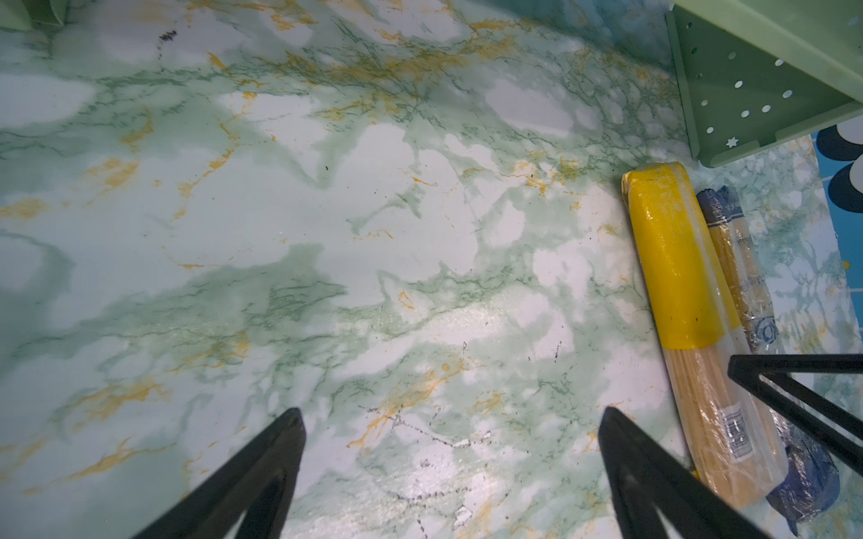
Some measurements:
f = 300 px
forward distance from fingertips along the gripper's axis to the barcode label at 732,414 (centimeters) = 9.2
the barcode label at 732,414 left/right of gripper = right
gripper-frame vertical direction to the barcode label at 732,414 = down
